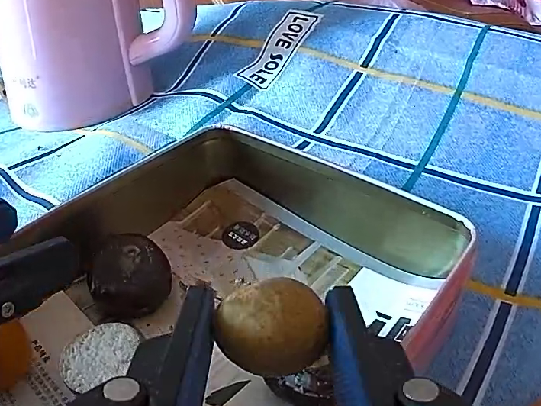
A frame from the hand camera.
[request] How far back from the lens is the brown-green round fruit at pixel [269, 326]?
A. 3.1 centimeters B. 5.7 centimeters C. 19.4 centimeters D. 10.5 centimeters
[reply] D. 10.5 centimeters
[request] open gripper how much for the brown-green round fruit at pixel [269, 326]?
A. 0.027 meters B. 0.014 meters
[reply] A. 0.027 meters
